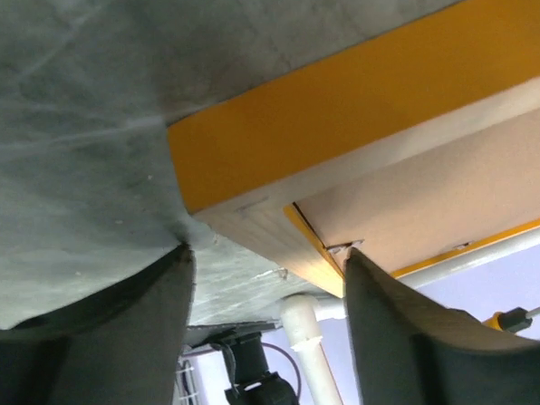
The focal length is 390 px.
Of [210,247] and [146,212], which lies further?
[210,247]

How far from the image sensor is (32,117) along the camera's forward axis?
6.5 centimetres

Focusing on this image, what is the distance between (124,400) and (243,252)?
0.352 feet

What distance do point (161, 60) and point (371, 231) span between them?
14.2 cm

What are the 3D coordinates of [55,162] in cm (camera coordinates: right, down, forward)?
(-4.2, -0.8, 7.8)

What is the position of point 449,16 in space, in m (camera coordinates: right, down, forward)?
(0.033, -0.034, 0.069)

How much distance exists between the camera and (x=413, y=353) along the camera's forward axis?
0.201ft

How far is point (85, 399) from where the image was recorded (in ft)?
0.22

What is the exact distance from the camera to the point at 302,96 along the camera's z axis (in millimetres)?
72

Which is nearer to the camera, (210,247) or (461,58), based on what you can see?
(461,58)

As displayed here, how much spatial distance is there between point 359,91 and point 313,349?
0.34 metres

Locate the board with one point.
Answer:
[499,164]

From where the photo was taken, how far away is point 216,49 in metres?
0.06

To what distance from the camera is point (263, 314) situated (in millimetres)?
494

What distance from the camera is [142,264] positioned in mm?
156

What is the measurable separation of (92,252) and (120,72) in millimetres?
83

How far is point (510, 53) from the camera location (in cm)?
6.5

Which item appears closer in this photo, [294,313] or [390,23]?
[390,23]
